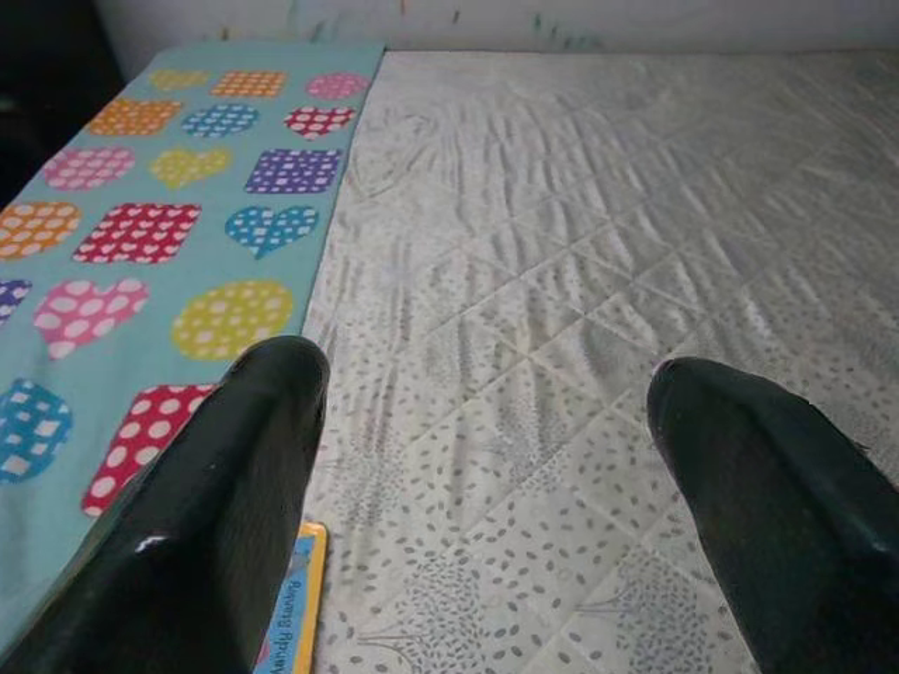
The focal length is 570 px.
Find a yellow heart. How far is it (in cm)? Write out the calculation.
Pixel: (176, 167)
Edges: (154, 176), (224, 149)
Apparent span = √((224 - 154)² + (176 - 149)²) = 75 px
Real span ≈ 11.8 cm
Distance = focal length × real span / apparent span = 570 × 11.8 / 75 = 89.7 cm
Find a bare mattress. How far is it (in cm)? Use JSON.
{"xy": [556, 225], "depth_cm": 78.6}
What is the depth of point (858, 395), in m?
0.562
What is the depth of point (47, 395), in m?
0.569
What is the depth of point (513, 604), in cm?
41.8
